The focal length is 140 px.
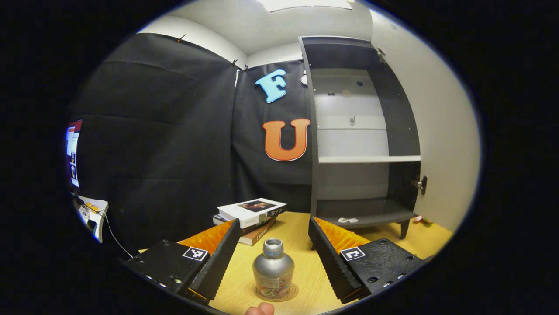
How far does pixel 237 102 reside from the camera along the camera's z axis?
94.8cm

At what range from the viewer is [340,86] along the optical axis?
0.58 meters

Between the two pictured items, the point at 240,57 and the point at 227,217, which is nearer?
the point at 227,217

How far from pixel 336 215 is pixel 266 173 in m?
0.55

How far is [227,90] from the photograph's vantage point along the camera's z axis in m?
0.88

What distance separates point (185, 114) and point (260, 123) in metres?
0.50

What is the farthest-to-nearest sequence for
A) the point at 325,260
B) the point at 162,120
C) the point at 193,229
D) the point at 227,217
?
the point at 193,229 → the point at 162,120 → the point at 227,217 → the point at 325,260

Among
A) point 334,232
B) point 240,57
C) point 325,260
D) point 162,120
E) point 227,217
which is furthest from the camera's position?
point 240,57

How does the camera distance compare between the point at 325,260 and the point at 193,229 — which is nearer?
the point at 325,260

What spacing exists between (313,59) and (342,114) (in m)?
0.36

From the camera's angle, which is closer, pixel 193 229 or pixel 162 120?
pixel 162 120

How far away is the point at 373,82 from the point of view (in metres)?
0.51

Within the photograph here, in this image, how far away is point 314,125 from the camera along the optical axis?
0.35 metres

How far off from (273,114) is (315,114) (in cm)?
59.7

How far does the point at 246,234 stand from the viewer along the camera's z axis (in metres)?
0.42

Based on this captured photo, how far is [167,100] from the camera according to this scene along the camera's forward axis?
0.54 meters

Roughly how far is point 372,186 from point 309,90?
0.51 metres

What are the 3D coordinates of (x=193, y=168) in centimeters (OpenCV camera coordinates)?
(-49.9, 6.2, 70.8)

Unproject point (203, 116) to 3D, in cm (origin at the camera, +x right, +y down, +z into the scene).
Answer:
(-46.9, -30.4, 75.1)

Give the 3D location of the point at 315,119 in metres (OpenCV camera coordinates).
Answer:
(0.099, -0.119, 0.351)

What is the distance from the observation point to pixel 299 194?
2.531 feet

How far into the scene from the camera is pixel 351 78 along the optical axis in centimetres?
56.8

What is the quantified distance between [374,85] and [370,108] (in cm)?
17.8
